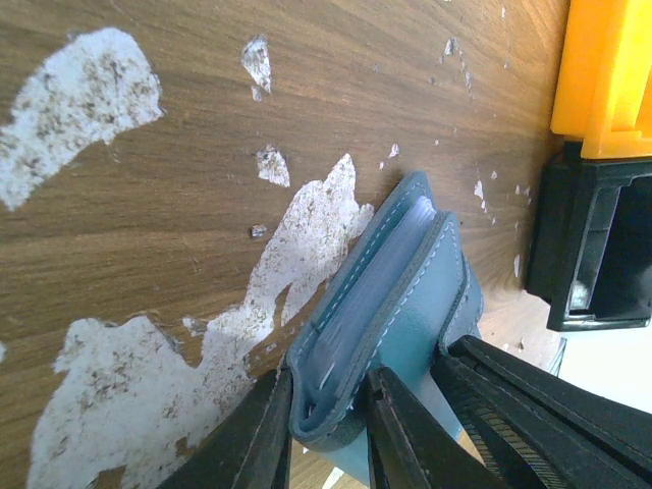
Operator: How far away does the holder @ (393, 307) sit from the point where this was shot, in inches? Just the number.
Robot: 3.7
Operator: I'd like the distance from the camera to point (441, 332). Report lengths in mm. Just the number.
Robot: 122
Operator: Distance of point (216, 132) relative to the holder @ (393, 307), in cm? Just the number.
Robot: 5.4
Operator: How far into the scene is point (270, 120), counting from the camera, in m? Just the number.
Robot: 0.078
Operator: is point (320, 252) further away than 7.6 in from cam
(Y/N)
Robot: N
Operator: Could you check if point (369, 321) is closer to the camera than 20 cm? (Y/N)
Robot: Y
